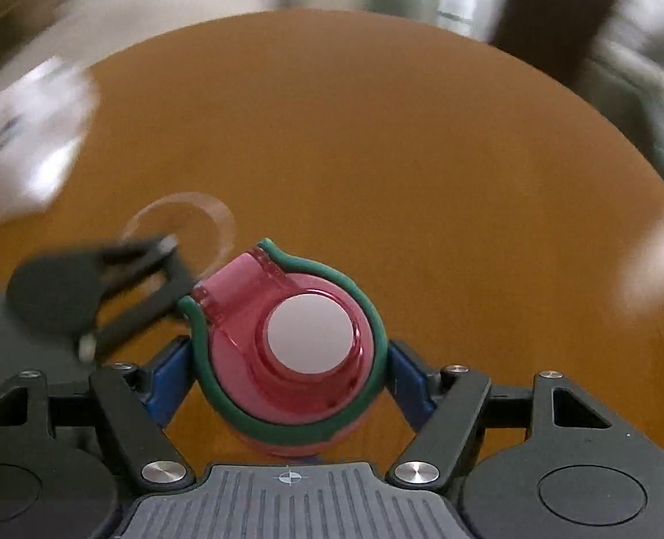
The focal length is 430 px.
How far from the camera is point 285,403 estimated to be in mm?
121

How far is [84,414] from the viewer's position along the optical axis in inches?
3.15

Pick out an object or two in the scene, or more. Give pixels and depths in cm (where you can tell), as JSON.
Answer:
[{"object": "clear cup", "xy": [182, 222]}, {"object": "cap", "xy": [286, 337], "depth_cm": 12.3}]

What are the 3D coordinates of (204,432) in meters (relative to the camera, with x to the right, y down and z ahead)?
(-0.096, 0.125, 0.300)

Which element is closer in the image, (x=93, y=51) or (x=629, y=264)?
(x=629, y=264)

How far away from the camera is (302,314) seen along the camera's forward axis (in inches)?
4.98

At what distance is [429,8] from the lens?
915 mm

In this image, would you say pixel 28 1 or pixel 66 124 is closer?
pixel 66 124

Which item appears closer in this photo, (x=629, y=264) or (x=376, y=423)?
(x=376, y=423)

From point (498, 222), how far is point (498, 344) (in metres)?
0.136

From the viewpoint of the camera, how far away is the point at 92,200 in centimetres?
39.5

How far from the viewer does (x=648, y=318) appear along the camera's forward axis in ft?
1.261

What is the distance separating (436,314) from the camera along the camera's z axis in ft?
1.206

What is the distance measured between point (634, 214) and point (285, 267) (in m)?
0.529

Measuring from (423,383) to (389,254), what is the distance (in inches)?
11.41

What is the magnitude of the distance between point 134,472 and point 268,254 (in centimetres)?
9.0

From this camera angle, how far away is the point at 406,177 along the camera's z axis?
44.2 cm

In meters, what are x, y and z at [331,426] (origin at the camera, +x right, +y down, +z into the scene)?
(0.000, 0.047, 0.122)
